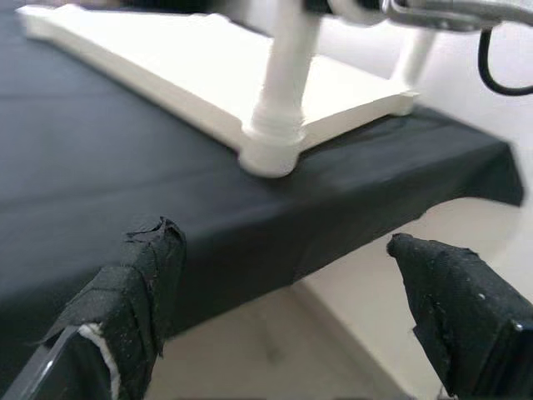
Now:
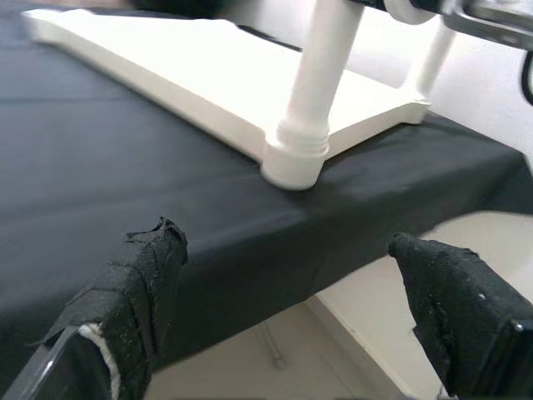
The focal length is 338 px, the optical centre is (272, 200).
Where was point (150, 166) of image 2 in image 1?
[135, 157]
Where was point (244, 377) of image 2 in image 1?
[240, 369]
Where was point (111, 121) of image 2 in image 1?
[99, 115]
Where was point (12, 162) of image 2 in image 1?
[2, 153]
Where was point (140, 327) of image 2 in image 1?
on the gripper
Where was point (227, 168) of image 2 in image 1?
[211, 159]
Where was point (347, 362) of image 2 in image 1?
[342, 353]
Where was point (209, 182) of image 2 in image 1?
[192, 172]
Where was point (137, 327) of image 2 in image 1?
on the gripper
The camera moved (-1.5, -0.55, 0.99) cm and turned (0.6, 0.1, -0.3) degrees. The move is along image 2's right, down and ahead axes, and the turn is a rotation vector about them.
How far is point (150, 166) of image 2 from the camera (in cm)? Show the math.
Match in image 1: (135, 157)
Lens distortion: small
With the camera's turn undone = (135, 157) rotated by (-0.6, -0.1, 0.3) degrees = (135, 160)
Shift in x = 135 - 150 = -15 px
Pixels from centre = 135 - 272 = -137 px
Depth = (focal length × move right - pixels from centre × move ahead) / shift = (338 × (-1.5) - (-137) × 0.99) / (-15) = (-507 - (-135.63)) / (-15) = -371.37 / (-15) = 24.8 cm
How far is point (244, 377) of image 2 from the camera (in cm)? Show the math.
Match in image 1: (240, 369)
Lens distortion: small
With the camera's turn undone = (240, 369) rotated by (-0.6, -0.1, 0.3) degrees = (238, 373)
Shift in x = 238 - 244 = -6 px, too small to triangulate
Estimated depth ≈ 80.5 cm
